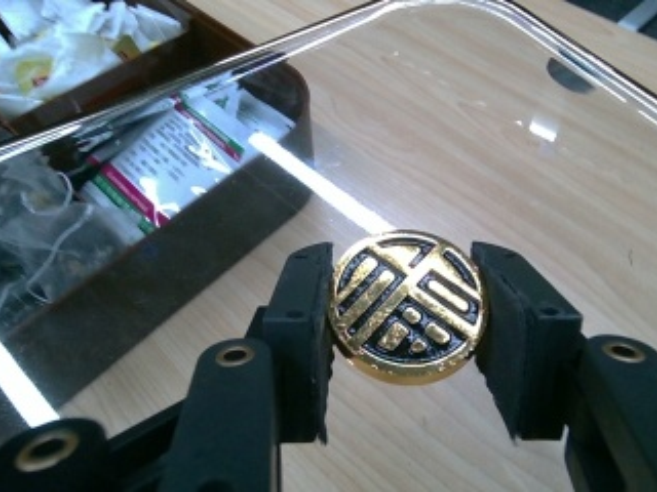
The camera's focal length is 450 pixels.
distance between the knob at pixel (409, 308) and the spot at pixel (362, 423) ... 5.6 inches
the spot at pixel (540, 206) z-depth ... 10.7 inches
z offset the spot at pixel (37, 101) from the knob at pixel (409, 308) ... 7.1 inches
